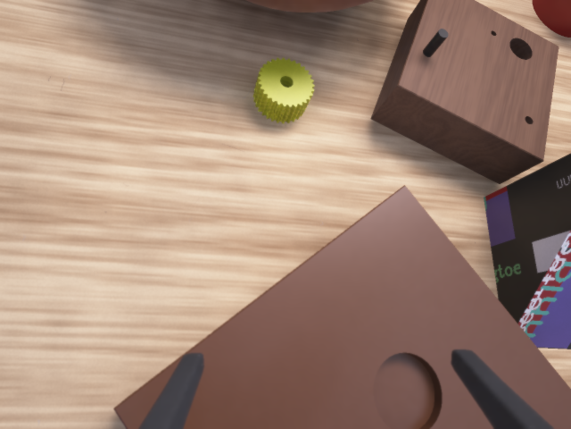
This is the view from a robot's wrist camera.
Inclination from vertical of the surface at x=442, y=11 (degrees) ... 90 deg
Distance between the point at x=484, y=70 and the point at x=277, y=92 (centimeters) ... 13 cm
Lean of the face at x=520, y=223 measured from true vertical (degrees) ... 0 deg
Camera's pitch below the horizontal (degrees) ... 67 deg
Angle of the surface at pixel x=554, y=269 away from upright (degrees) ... 46 deg
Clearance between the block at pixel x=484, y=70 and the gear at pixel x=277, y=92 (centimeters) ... 4 cm
